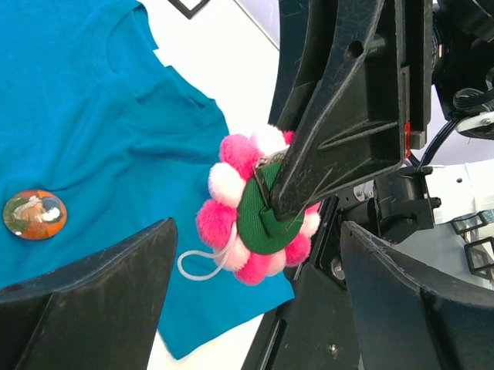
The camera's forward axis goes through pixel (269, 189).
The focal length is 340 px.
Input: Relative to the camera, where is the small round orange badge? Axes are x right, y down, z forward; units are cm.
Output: (-19.0, 1.7, 26.9)
